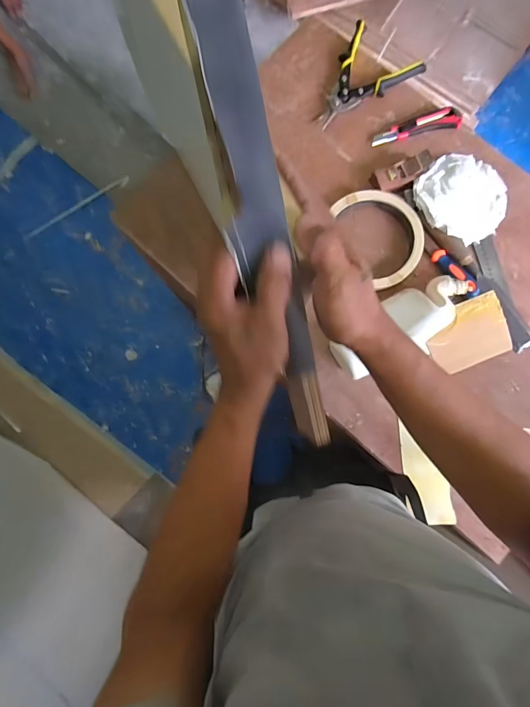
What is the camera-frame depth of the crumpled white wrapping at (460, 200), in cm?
64.2
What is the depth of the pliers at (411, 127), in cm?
67.7
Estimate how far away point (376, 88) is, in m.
0.67
